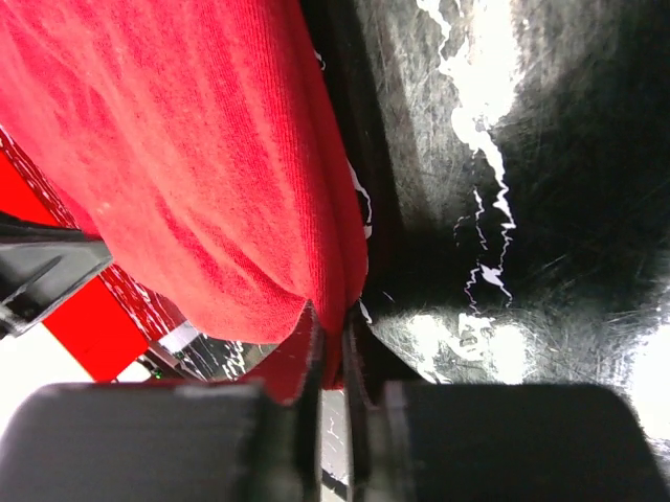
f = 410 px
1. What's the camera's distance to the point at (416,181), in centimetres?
9.6 cm
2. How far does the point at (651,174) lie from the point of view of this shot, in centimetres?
6.5 cm
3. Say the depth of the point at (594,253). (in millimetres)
79 mm
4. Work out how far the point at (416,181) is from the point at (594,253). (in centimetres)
4.0 cm
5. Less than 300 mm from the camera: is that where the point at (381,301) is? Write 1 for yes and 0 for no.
1
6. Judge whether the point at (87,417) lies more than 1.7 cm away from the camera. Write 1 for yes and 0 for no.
1
